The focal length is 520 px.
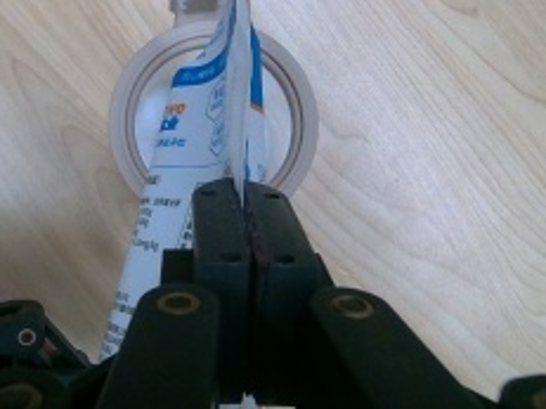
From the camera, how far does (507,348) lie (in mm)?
320

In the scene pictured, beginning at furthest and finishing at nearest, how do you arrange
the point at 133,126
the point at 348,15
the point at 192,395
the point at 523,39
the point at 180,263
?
the point at 523,39 → the point at 348,15 → the point at 133,126 → the point at 180,263 → the point at 192,395

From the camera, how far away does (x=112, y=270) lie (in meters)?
0.274

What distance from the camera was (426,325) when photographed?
0.310 metres

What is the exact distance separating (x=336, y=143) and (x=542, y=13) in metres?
0.141

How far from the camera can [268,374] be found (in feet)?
0.286

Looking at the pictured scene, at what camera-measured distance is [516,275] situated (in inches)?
12.59

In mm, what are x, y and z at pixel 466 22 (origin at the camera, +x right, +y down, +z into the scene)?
(108, -103, 310)

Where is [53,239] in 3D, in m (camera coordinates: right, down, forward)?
(-0.120, 0.019, 0.267)

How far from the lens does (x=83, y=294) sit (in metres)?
0.271

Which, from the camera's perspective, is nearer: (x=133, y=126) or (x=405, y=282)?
(x=133, y=126)

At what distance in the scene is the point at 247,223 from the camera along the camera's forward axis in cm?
10.1

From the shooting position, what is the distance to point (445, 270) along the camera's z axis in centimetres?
31.1

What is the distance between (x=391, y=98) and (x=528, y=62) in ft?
0.272

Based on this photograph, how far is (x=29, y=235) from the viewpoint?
0.867ft

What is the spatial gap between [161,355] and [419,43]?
0.283m

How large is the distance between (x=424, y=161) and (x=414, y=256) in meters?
0.054

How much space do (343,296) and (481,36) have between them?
277 mm

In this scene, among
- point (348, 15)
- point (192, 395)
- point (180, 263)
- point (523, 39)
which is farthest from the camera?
point (523, 39)

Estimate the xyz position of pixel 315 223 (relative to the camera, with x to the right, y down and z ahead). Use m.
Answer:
(0.022, 0.011, 0.296)

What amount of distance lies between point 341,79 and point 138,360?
0.258m

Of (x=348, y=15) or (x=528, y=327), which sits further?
(x=528, y=327)

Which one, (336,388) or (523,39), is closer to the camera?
(336,388)
